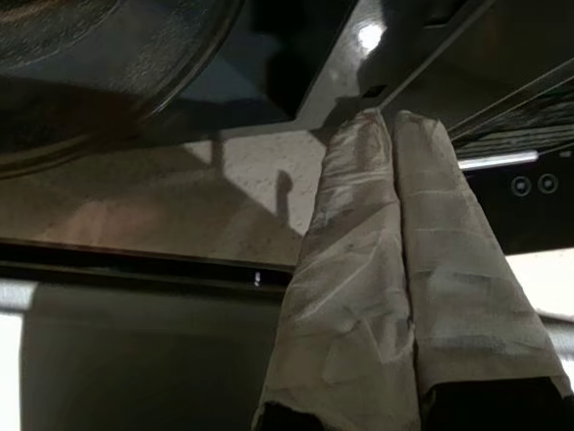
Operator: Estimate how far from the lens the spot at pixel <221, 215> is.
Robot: The spot at pixel <221, 215> sits about 38.6 centimetres away.
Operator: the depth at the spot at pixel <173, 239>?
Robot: The camera is 38.4 centimetres from the spot at pixel <173, 239>.
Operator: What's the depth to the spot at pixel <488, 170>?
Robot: Depth: 40.0 centimetres.
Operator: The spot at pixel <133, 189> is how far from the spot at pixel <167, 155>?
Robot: ~2.8 centimetres
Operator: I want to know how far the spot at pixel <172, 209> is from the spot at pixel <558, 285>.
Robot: Close to 24.9 centimetres.
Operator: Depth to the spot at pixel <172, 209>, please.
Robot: The spot at pixel <172, 209> sits about 38.4 centimetres away.
